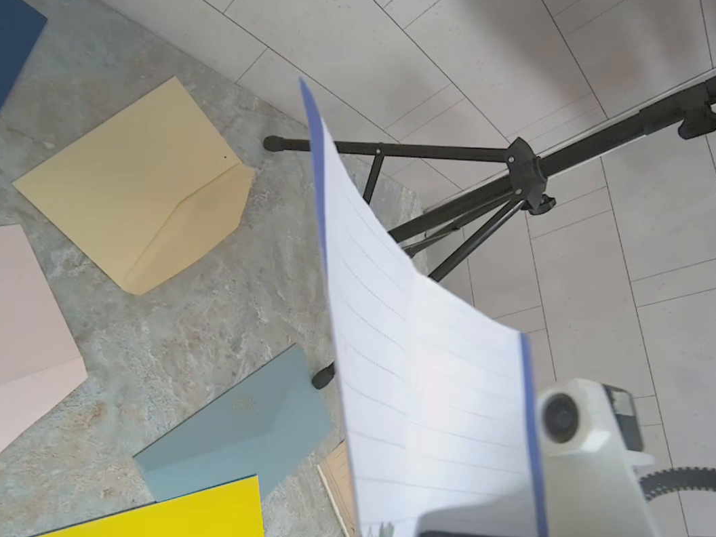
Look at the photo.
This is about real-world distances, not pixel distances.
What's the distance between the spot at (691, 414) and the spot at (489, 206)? That's roughly 39 cm.
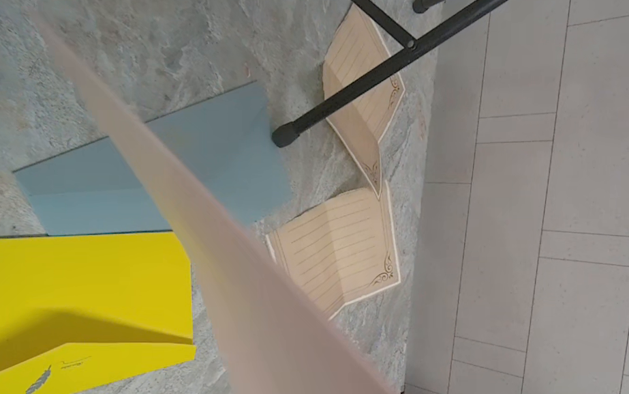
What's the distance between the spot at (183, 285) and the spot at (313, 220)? That's roughly 17 cm.
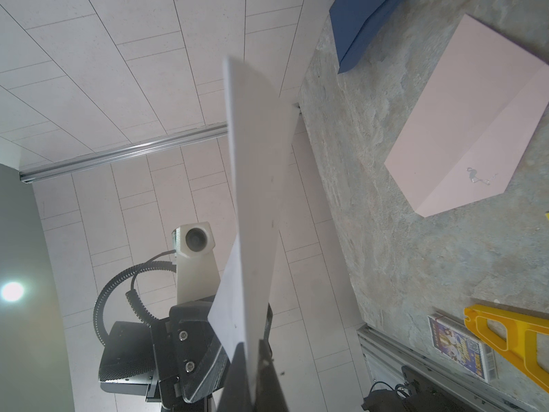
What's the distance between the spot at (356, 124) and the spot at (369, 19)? That's roughly 17 cm.
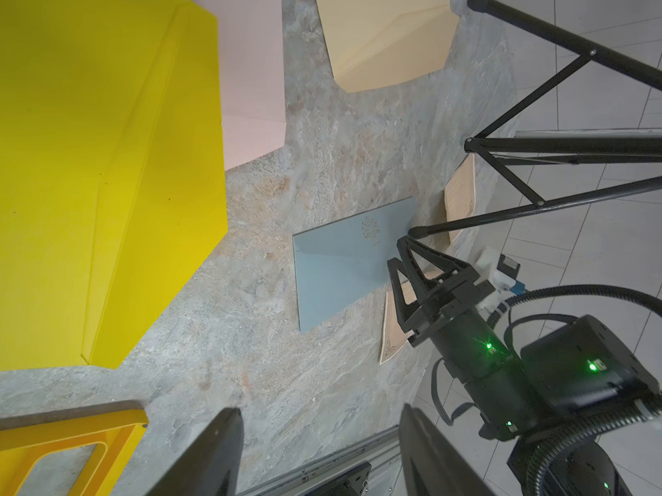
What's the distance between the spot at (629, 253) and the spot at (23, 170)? That's roughly 83 cm.
